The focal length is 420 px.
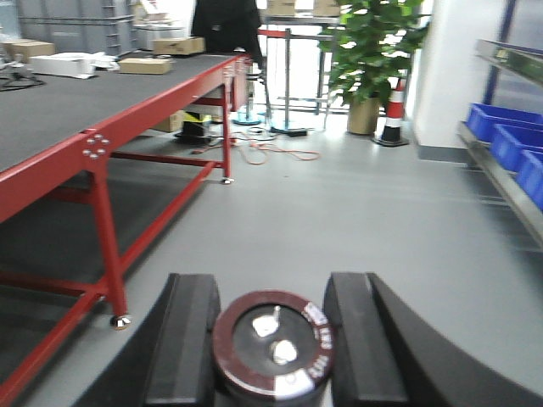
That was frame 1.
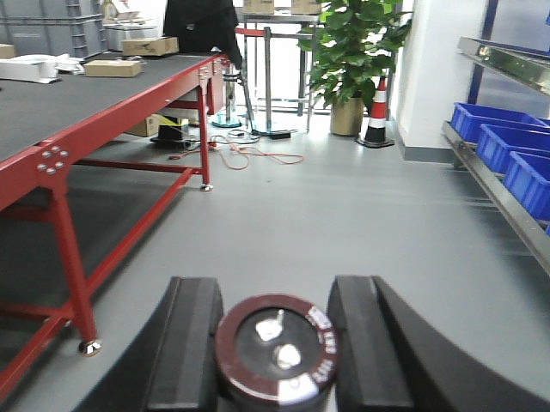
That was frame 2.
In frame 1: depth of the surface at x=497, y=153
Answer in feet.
7.3 feet.
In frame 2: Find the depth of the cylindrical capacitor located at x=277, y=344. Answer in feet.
0.3 feet.
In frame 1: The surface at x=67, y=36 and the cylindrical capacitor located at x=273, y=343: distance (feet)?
9.1 feet.
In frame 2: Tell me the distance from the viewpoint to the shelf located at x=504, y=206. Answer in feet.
6.0 feet.
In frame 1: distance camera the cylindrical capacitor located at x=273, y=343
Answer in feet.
0.3 feet.
